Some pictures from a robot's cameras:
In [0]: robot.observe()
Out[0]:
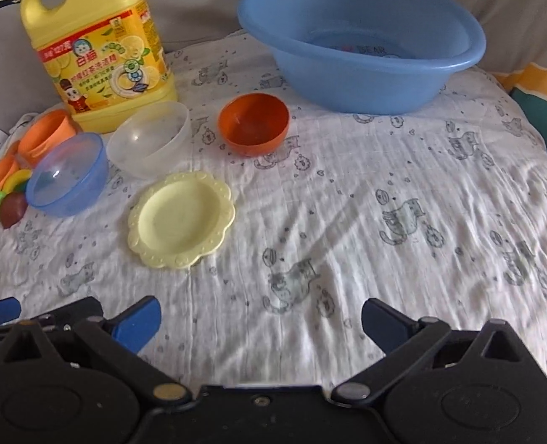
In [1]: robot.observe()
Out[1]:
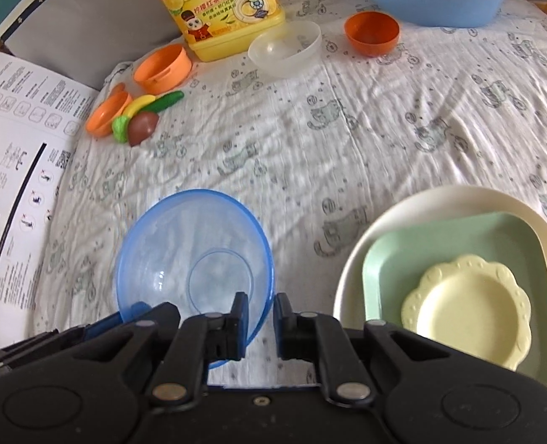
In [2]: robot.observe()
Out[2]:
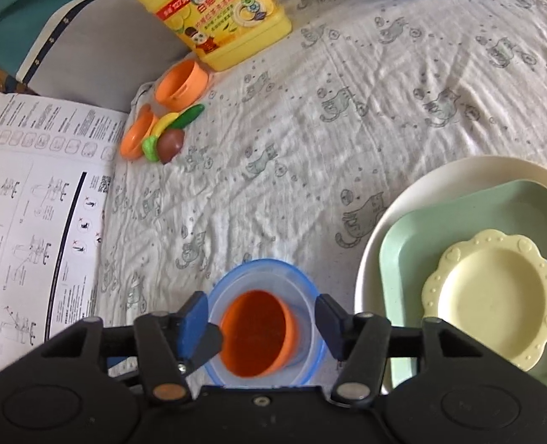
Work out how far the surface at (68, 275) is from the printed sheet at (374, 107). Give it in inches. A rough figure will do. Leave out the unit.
21
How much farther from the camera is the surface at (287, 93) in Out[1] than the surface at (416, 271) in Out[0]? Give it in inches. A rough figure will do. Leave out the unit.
5
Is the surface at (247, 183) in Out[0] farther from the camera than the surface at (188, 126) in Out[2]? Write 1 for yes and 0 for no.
0
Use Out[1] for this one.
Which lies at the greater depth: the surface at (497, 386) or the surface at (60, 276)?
surface at (60, 276)
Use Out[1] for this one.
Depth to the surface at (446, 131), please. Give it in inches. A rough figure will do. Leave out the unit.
10
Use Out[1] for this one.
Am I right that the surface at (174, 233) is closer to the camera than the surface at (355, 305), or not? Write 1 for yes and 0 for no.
1
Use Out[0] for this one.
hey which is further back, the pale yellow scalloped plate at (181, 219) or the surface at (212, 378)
pale yellow scalloped plate at (181, 219)
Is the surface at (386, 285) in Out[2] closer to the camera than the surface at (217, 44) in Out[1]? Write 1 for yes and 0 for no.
1
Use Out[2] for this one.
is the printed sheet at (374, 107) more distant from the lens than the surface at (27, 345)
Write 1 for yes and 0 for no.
0
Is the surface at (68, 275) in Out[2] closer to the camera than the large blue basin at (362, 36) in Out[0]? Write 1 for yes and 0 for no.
0
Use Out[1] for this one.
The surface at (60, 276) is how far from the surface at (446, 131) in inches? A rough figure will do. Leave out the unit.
19
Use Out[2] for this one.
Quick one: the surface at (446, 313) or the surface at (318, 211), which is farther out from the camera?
surface at (318, 211)
